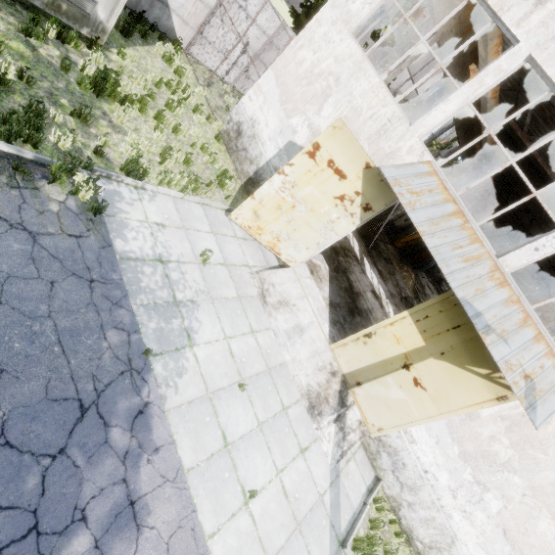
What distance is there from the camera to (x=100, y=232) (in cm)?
602

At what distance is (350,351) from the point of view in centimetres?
931

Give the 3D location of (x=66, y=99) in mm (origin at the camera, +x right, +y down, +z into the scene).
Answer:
(-4699, -3948, 7101)

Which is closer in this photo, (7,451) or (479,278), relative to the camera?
(7,451)

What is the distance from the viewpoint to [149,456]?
4.66 metres

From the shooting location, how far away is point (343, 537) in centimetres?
676

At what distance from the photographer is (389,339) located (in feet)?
28.5

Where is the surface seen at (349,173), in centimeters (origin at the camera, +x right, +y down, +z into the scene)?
(185, -263, 806)

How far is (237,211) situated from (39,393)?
6.18 metres

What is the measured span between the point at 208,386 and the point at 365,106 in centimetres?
862

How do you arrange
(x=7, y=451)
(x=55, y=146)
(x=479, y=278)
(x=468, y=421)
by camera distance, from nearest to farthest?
(x=7, y=451) → (x=55, y=146) → (x=479, y=278) → (x=468, y=421)

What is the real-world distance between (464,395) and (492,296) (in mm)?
2695

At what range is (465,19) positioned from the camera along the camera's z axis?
40.4 ft

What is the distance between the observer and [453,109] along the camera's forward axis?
312 inches

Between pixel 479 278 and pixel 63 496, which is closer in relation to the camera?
pixel 63 496

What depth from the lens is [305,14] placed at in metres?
16.6

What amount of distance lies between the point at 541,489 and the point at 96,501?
29.2ft

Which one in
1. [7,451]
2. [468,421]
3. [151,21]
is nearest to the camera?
[7,451]

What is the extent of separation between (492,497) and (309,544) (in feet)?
15.4

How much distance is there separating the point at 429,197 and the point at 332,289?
216 inches

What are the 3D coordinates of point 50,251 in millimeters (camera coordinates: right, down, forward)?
(-3697, -422, 5124)

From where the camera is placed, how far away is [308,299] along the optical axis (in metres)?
10.3

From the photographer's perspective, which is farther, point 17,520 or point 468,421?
point 468,421
